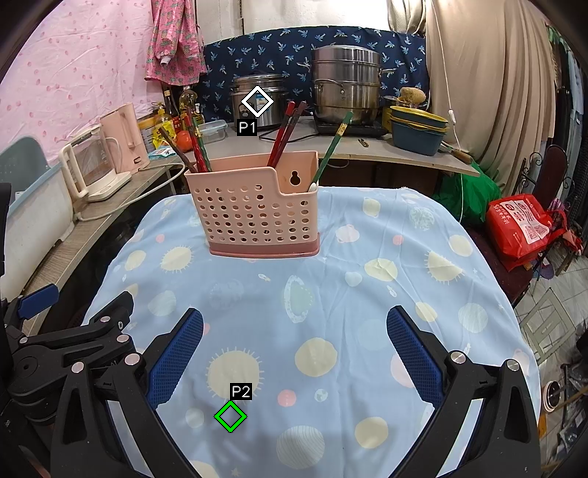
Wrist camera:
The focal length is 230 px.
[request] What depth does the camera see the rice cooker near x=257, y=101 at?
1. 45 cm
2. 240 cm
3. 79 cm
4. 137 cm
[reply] 3. 79 cm
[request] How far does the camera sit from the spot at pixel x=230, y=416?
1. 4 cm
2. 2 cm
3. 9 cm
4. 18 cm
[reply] 4. 18 cm
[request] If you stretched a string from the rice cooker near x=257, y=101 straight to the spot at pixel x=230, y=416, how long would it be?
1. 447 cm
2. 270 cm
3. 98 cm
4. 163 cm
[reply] 3. 98 cm
